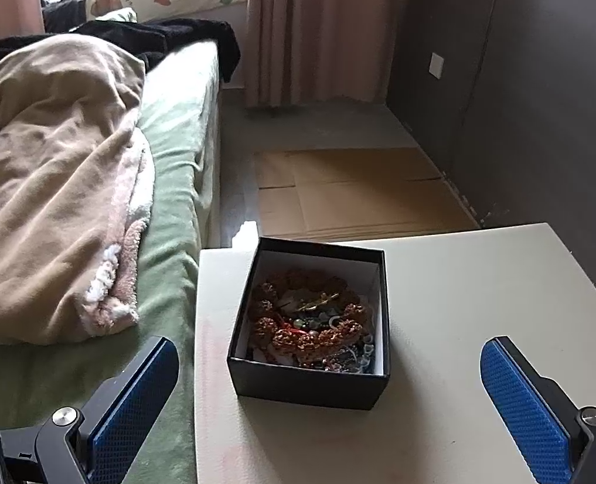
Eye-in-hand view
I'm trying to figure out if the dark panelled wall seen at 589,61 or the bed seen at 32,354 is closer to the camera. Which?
bed
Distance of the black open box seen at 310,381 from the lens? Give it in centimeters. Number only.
22.1
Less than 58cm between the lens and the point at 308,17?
No.
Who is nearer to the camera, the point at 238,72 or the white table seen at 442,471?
white table seen at 442,471
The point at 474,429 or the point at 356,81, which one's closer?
point at 474,429
